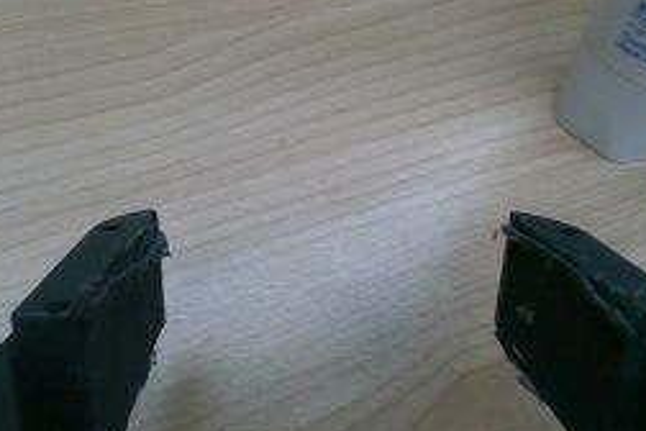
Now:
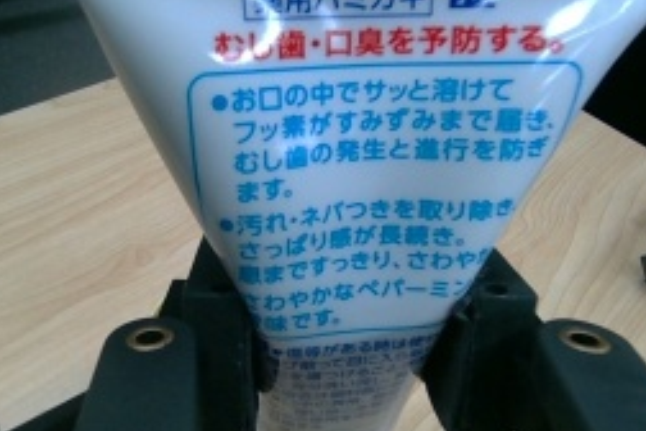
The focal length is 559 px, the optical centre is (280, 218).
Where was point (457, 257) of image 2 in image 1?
moved
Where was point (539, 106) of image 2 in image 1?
moved
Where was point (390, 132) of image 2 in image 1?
moved
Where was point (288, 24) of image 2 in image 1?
moved
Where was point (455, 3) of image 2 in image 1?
moved
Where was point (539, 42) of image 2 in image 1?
moved
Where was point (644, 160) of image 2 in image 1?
out of view
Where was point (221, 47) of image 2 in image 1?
moved
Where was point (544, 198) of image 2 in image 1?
out of view
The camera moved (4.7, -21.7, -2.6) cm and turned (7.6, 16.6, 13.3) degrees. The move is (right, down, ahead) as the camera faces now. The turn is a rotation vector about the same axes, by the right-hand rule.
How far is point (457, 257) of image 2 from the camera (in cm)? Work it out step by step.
In image 1: it moved, so can't triangulate
Depth by eye ~ 6.8 cm
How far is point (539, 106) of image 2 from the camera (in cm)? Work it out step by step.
In image 1: it moved, so can't triangulate
Depth by eye ~ 5.5 cm
